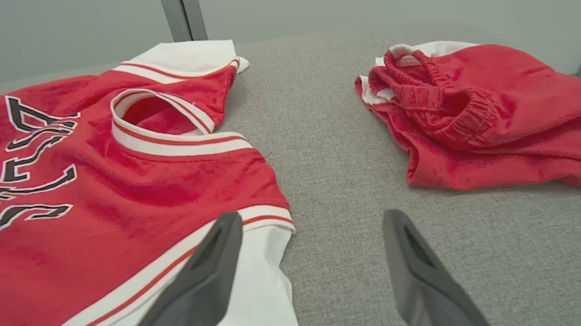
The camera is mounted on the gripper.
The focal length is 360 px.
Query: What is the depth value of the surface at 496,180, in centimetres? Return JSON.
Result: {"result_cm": 23.8}
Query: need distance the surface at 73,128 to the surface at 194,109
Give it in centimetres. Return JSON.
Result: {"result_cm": 9.8}
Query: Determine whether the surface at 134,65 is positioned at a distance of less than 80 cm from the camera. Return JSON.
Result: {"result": true}
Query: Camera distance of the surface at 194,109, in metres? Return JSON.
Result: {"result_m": 0.304}
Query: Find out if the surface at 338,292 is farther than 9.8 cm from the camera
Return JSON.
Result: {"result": true}
